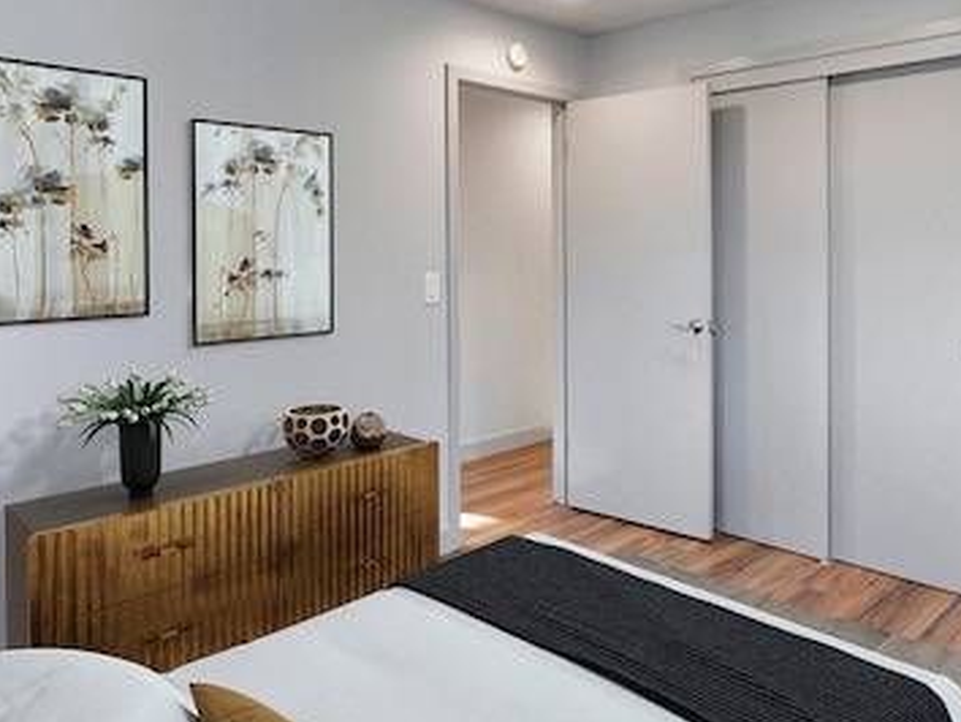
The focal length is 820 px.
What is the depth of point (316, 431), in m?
2.818
